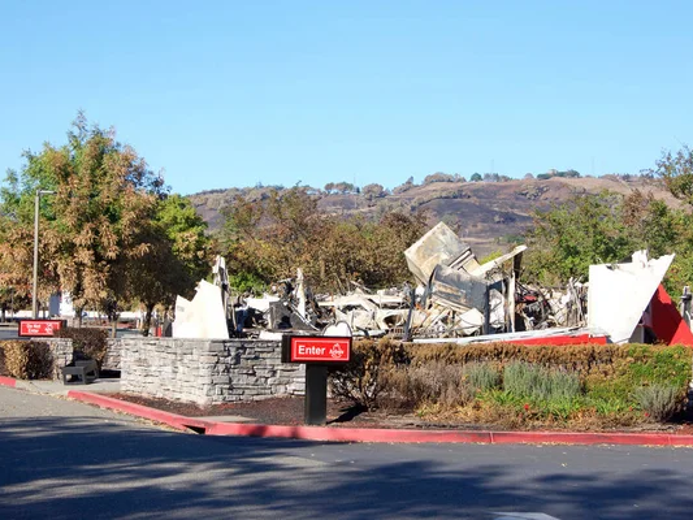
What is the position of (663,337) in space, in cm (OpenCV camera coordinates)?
(815, 199, 2517)

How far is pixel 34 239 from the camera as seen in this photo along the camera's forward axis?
32.5 meters

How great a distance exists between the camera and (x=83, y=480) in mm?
9976

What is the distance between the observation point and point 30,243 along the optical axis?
35.1 m

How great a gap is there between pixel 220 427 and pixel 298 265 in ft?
102

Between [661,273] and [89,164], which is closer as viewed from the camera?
[661,273]

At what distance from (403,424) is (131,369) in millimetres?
8799

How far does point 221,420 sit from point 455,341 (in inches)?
305

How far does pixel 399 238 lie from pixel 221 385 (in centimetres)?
3280

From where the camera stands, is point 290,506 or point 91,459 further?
point 91,459

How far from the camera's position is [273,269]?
51.8 meters

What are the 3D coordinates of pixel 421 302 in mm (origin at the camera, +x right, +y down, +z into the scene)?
(2205, 1236, 28601)

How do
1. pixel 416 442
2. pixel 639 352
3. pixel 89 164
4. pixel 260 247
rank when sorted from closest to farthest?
1. pixel 416 442
2. pixel 639 352
3. pixel 89 164
4. pixel 260 247

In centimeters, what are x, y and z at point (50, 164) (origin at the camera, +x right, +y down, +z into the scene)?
(-1067, -344, 3518)

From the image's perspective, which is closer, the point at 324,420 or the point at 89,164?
the point at 324,420

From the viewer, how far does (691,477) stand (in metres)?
11.7

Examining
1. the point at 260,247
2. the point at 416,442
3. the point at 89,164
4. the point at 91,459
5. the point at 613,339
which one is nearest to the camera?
the point at 91,459

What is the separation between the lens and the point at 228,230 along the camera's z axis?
76282 mm

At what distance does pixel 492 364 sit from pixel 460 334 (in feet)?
25.4

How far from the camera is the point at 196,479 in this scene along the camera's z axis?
10175 mm

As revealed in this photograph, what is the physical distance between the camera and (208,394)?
18.8 metres

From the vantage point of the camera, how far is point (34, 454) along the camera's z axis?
1182 centimetres

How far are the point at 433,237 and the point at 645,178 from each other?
59.6ft
